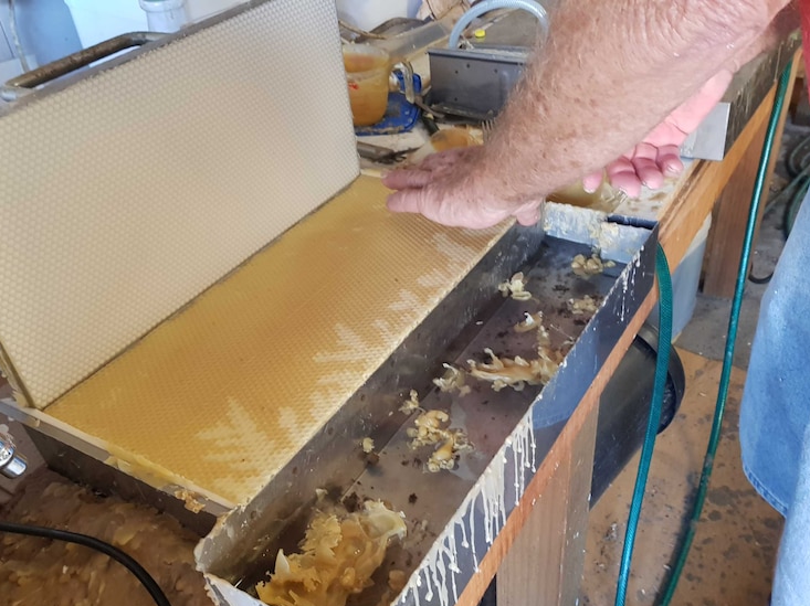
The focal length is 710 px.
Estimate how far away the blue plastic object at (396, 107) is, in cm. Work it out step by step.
Endpoints: (416, 73), (374, 135)
Physical span ≈ 12.2 cm
Apparent span = √((416 - 374)² + (135 - 73)²) = 75 px
Depth = focal length · physical span / apparent span = 710 · 12.2 / 75 = 115.5 cm
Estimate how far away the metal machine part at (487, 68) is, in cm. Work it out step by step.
Endpoints: (513, 0), (445, 115)
Physical span ≈ 20.9 cm
Apparent span = √((513 - 445)² + (115 - 0)²) = 134 px
Depth = focal length · physical span / apparent span = 710 · 20.9 / 134 = 110.7 cm
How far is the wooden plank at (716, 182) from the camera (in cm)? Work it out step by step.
Endpoints: (770, 88), (728, 286)
Physical span ≈ 28.6 cm
Apparent span = √((770 - 728)² + (286 - 88)²) = 202 px
Depth = focal length · physical span / apparent span = 710 · 28.6 / 202 = 100.5 cm
